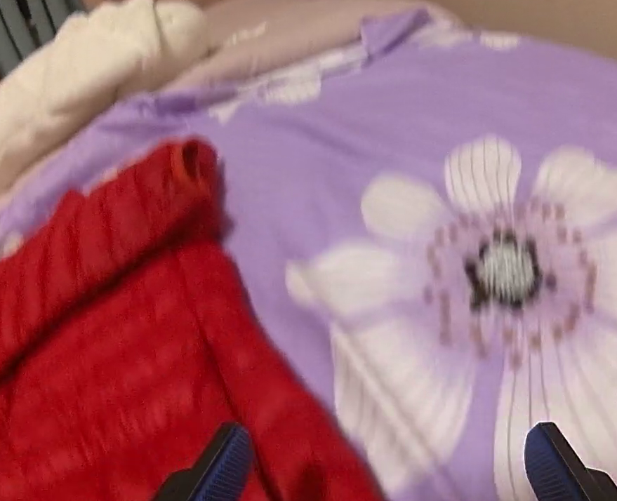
Question: Which one is closer up, the spot at x=239, y=29 or the spot at x=512, y=198?
Answer: the spot at x=512, y=198

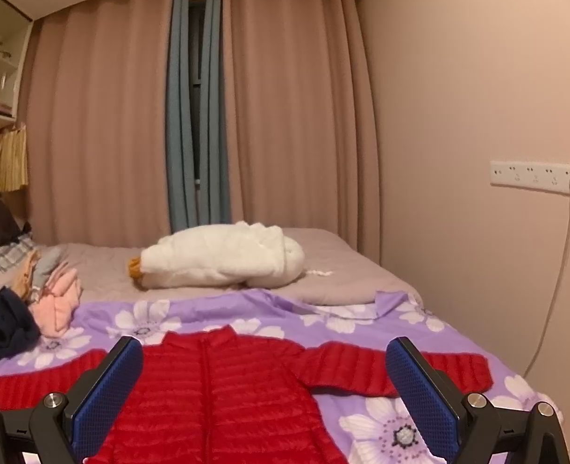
Question: Which one is closer up, the spot at x=374, y=125 or the spot at x=129, y=376?
Answer: the spot at x=129, y=376

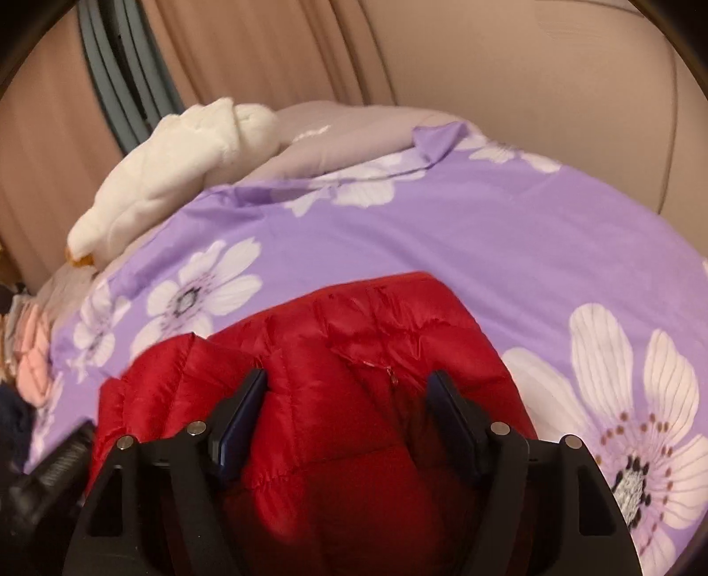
Question: Which one is closer up, the spot at x=366, y=339 or the spot at x=422, y=513?
Answer: the spot at x=422, y=513

